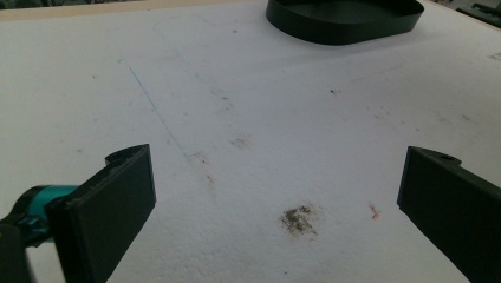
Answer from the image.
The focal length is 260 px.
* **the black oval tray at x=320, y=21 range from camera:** 12.7 in
